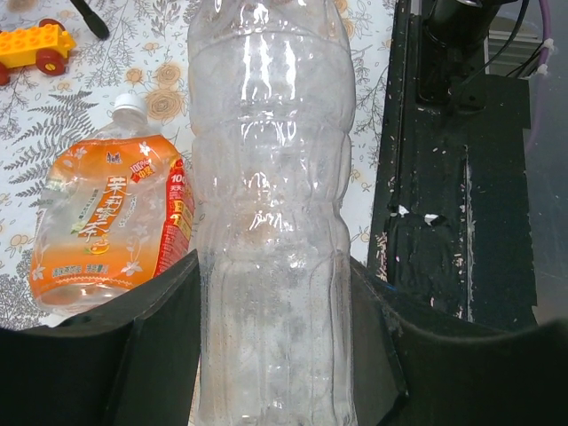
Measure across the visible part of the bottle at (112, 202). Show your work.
Actual size ≈ 13.2 cm
Endpoints: (32, 256), (180, 157)
Size in pixels = √((180 − 32)² + (256 − 157)²) = 178 px
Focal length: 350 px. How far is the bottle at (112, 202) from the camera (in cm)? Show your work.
Depth = focal length × actual size ÷ size in pixels = 350 × 13.2 ÷ 178 = 26.0 cm
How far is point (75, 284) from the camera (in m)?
0.231
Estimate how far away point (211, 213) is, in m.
0.109
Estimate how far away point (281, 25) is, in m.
0.100
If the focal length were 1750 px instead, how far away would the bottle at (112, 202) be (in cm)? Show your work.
Depth = focal length × actual size ÷ size in pixels = 1750 × 13.2 ÷ 178 = 129.8 cm
